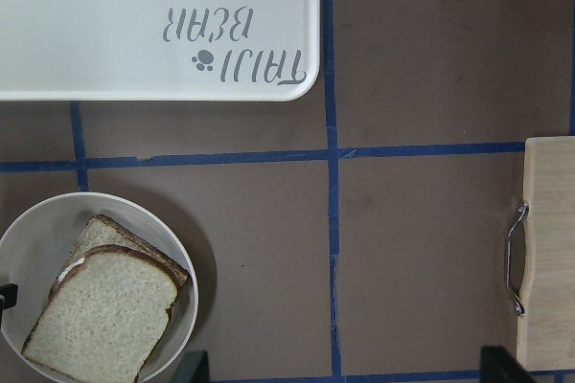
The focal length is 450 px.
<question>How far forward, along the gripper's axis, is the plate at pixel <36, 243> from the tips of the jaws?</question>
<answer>Around 275 millimeters to go.</answer>
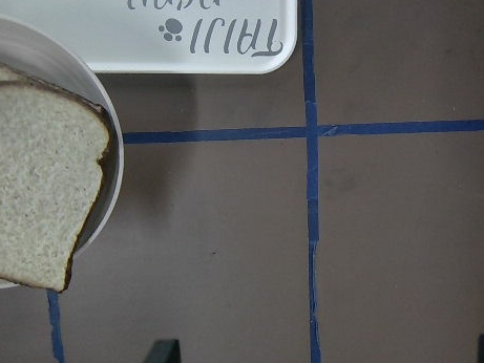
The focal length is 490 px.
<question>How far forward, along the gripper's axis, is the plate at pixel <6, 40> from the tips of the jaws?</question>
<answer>Around 194 millimeters to go.</answer>
